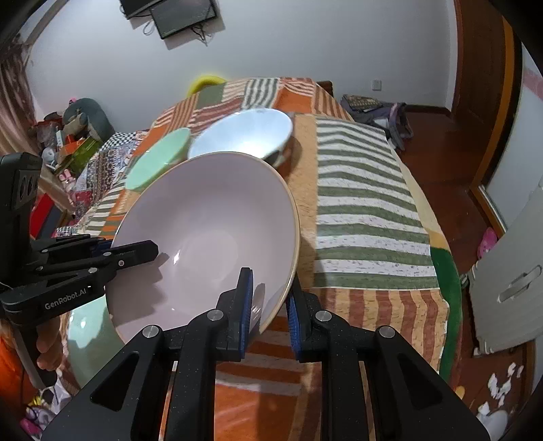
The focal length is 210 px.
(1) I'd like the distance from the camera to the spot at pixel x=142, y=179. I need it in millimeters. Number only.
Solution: 332
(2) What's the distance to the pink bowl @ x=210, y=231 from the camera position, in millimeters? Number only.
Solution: 183
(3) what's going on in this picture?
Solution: a black gripper is holding a big pale pink bowl over a bed with a striped, patterned cover, with a few other dishes lying on it.
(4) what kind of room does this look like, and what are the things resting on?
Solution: it looks like a bedroom, with things resting on a bed with a patterned cover.
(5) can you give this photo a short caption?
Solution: gripper holding a pale bowl
